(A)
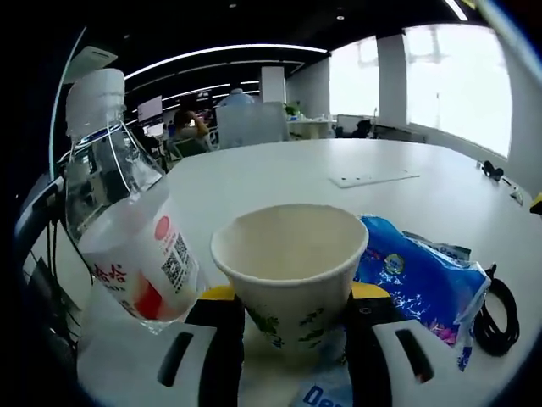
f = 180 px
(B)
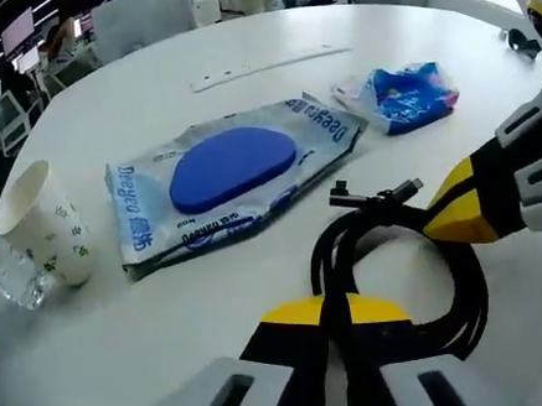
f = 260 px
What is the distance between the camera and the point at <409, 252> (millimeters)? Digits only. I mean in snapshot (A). 121
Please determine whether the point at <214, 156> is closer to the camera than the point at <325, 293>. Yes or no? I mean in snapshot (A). No.
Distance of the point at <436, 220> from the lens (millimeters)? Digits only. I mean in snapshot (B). 127
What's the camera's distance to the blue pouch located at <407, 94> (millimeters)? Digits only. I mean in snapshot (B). 250
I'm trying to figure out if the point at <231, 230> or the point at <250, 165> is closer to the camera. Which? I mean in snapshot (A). point at <231, 230>
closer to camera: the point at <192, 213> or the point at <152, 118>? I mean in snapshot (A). point at <192, 213>
